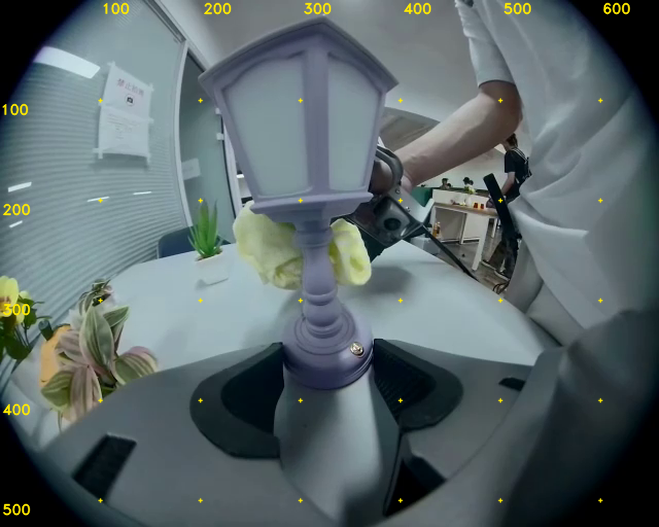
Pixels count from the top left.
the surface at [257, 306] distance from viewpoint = 0.17 m.
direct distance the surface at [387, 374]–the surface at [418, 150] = 0.24 m.
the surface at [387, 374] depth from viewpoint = 0.07 m.
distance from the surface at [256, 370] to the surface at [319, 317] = 0.04 m.
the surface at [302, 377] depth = 0.09 m.
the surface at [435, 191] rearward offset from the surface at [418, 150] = 1.76 m.
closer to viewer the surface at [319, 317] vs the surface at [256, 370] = The surface at [256, 370].
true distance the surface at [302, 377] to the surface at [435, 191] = 2.70 m.
